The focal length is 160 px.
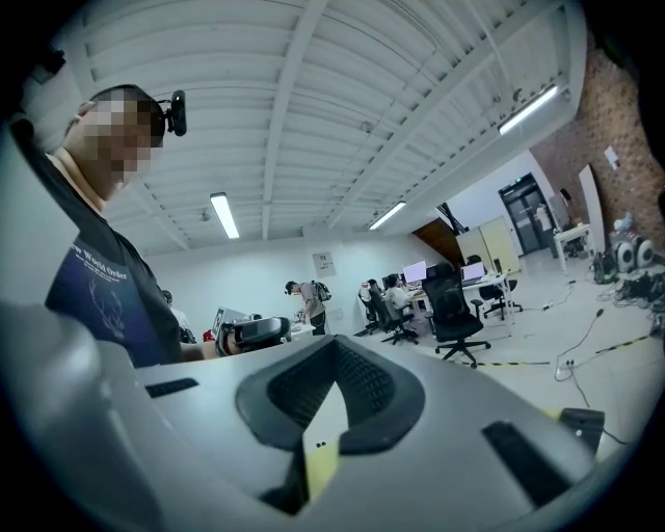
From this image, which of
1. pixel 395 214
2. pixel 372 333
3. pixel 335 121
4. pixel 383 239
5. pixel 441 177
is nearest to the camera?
pixel 335 121

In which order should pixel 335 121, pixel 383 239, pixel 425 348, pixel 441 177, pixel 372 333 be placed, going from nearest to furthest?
pixel 335 121 → pixel 425 348 → pixel 441 177 → pixel 372 333 → pixel 383 239

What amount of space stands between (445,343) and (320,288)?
2.218 meters

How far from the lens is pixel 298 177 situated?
2.183 m

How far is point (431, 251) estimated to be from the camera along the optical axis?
19.380 feet

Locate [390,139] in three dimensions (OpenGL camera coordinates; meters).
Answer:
(0.765, 1.678, -1.765)

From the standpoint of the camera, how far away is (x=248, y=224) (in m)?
2.952

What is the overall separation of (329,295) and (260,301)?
4.935 feet

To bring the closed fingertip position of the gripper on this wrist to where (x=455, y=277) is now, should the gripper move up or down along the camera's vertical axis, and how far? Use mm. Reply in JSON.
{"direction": "down", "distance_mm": 152}

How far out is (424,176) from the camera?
2.802m

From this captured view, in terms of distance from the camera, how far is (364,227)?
4.671 m

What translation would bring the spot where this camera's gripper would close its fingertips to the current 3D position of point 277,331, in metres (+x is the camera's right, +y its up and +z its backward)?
(-0.073, -0.046, -0.097)

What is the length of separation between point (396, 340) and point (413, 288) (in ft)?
3.633

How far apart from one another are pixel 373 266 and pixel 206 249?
4221 mm

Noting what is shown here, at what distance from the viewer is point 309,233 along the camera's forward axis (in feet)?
12.595

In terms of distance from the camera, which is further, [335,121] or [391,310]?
[391,310]

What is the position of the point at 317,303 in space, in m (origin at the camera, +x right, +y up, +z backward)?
(-0.297, -0.737, -2.681)

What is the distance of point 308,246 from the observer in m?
3.727

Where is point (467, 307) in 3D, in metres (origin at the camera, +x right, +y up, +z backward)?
(1.661, -0.566, -1.579)

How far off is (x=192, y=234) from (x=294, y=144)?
8.996ft

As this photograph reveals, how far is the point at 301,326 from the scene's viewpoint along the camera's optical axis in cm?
248.6

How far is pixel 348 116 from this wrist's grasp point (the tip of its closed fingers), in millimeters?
2107

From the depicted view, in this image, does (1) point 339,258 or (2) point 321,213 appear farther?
(1) point 339,258

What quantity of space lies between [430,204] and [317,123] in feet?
10.836

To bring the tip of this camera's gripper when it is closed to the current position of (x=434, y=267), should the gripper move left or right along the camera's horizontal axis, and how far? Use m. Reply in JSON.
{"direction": "right", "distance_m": 1.325}

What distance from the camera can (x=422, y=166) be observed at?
2480 millimetres

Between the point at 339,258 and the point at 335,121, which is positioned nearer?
the point at 335,121
